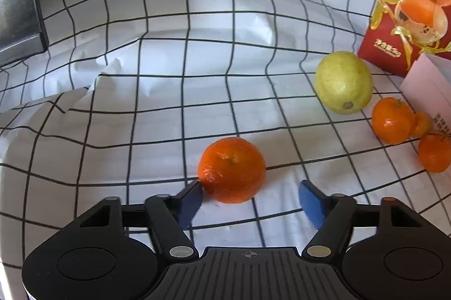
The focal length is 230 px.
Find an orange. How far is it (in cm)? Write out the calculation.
Location: (230, 170)
Edge pixels: (205, 150), (258, 190)
Apparent size = √((258 - 205)² + (190 - 150)²) = 66 px
True size ≈ 4.3 cm
Depth = focal length × true size / apparent size = 230 × 4.3 / 66 = 15.0 cm
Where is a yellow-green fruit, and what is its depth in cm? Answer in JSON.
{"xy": [343, 79], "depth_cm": 19.2}
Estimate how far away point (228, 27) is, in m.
0.23
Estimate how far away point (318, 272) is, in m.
0.05
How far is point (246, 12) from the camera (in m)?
0.22
